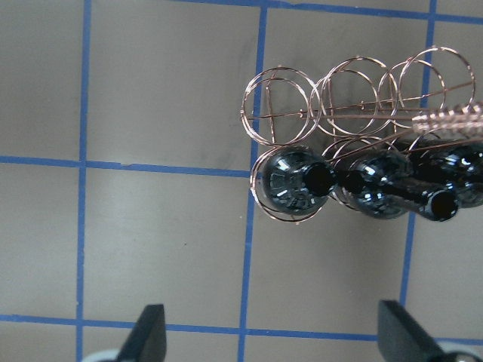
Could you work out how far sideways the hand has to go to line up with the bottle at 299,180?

29 mm right

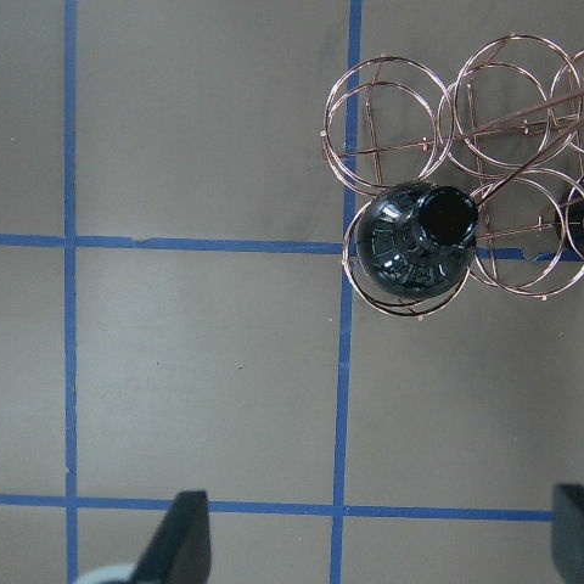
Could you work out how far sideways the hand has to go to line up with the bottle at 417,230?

23 mm right

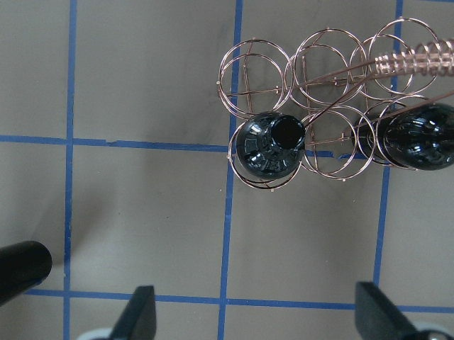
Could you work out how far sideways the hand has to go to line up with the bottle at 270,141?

19 mm right

